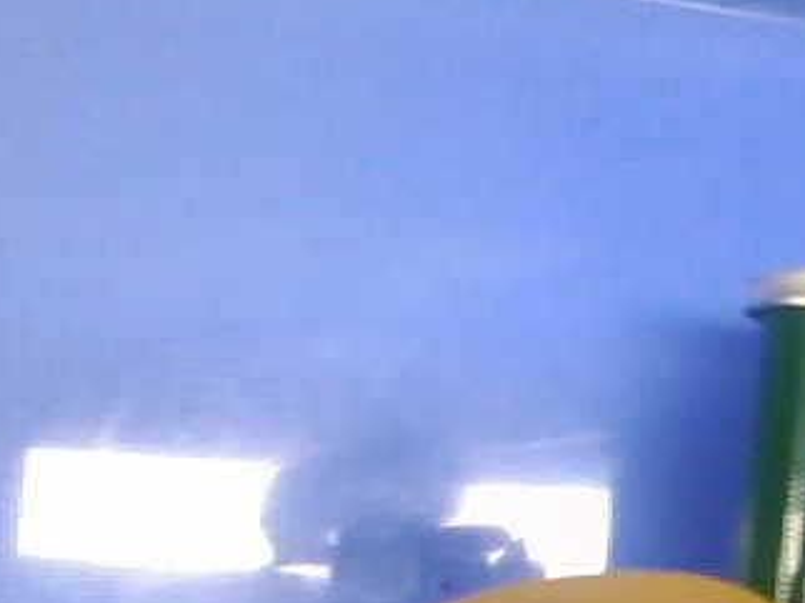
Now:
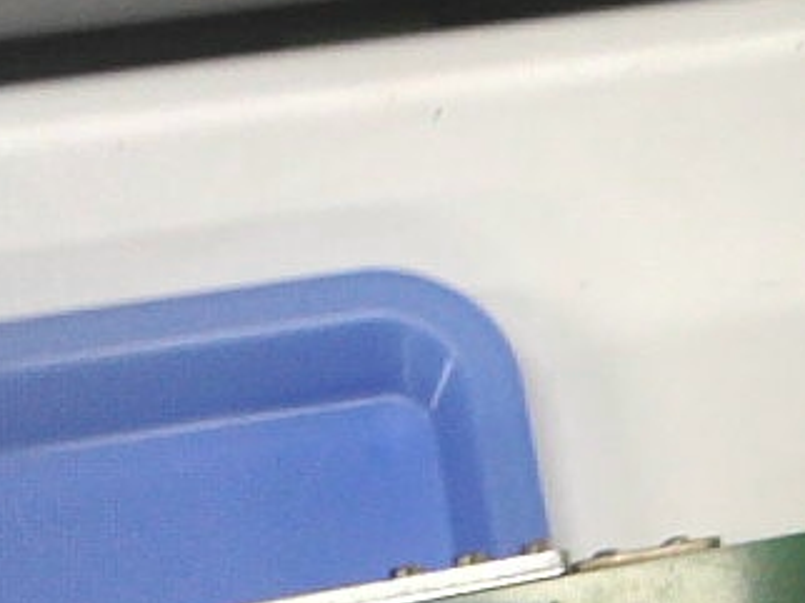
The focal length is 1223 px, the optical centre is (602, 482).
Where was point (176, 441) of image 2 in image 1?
[649, 21]
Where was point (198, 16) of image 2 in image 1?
out of view
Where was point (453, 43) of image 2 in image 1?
out of view
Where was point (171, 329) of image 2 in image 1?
out of view
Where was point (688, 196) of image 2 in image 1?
out of view
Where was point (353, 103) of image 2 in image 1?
out of view
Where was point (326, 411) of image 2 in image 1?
out of view
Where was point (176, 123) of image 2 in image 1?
out of view
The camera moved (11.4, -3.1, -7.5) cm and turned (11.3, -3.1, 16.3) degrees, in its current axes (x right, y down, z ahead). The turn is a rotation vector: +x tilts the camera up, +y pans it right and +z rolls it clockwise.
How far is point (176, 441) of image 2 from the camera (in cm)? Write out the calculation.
Same point in image 1: (649, 21)
Lens distortion: small
With the camera's turn undone = (649, 21) rotated by (-11.3, 3.1, -16.3) degrees = (619, 273)
Shift in x = 619 - 176 = 443 px
Pixels from centre = 619 - 602 = 17 px
Depth = (focal length · move right - pixels from centre · move ahead) / shift = (1223 · 11.4 - 17 · (-7.5)) / 443 = (13942.2 - (-127.5)) / 443 = 14069.7 / 443 = 31.8 cm
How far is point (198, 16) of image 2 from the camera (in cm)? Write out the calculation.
Same point in image 1: out of view, so can't triangulate
Depth by eye ≈ 34.8 cm
